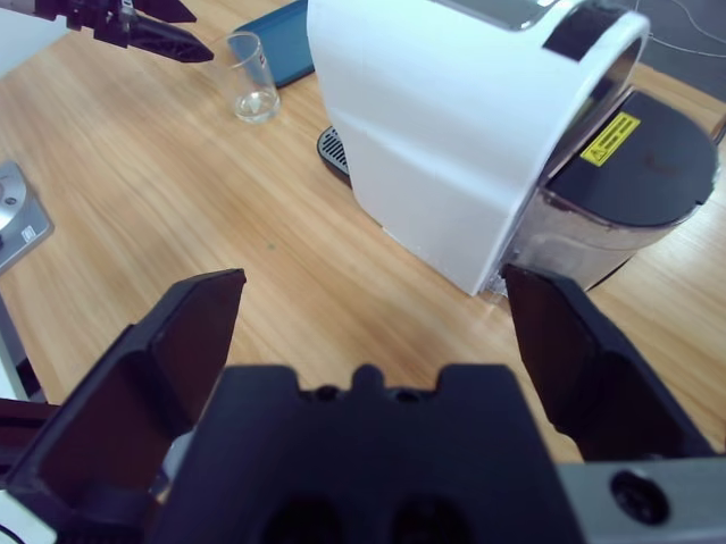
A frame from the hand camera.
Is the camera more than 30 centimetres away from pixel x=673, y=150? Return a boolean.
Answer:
false
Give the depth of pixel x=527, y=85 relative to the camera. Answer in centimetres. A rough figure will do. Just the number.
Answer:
16
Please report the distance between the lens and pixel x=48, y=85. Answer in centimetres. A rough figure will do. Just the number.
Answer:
60
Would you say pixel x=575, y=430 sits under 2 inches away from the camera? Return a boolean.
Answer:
false
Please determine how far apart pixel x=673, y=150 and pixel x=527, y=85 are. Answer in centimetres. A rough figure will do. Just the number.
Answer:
10
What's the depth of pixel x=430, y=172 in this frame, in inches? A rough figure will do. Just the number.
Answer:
10
